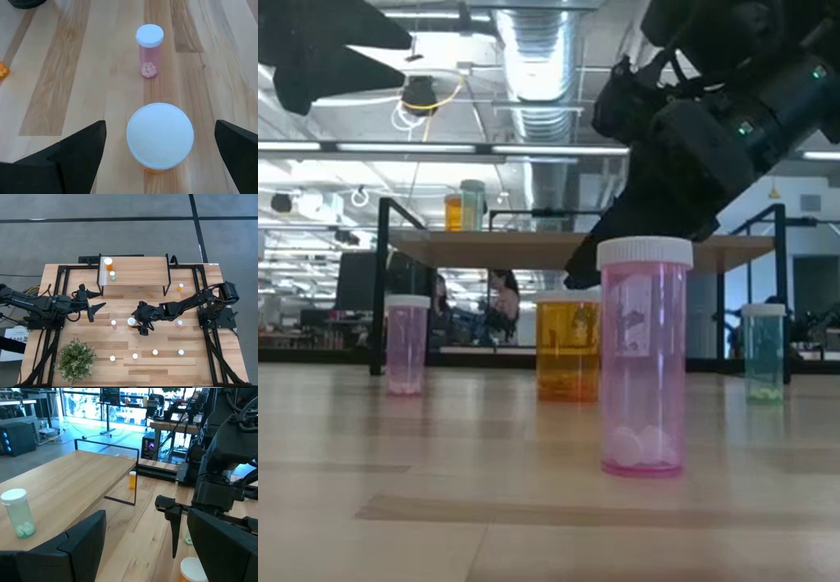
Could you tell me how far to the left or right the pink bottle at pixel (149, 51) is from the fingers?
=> 5 millimetres left.
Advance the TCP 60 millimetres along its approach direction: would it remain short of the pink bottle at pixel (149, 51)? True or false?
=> True.
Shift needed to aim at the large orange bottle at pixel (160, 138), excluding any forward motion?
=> 0 millimetres left and 9 millimetres down.
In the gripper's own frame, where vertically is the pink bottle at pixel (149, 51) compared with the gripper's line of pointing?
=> 38 millimetres up.
